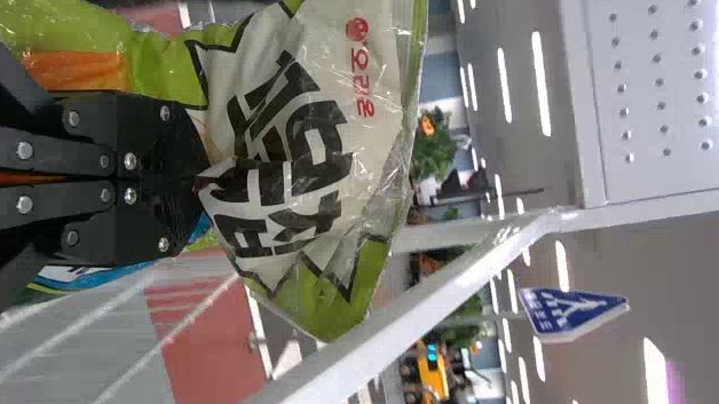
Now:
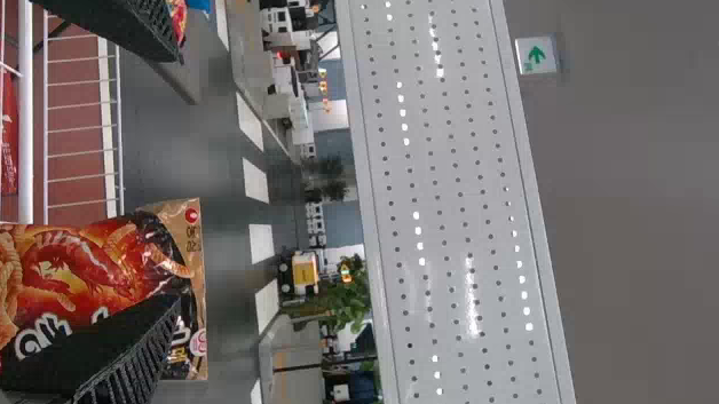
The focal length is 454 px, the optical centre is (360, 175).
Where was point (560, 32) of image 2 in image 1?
out of view
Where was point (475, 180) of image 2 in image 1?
out of view
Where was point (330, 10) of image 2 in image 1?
out of view
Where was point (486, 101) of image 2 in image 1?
out of view
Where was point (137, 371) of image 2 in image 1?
on the gripper
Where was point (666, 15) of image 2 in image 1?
out of view
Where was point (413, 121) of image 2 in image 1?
out of view
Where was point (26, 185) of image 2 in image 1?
out of view
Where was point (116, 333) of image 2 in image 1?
on the gripper
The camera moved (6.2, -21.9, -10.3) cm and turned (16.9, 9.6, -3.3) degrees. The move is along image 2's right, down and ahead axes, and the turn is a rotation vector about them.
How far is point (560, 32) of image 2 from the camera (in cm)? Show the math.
Match in image 1: out of view, so can't triangulate
Depth ≈ 248.8 cm
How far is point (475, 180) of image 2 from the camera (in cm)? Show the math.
Match in image 1: out of view, so can't triangulate
Depth ≈ 48.1 cm
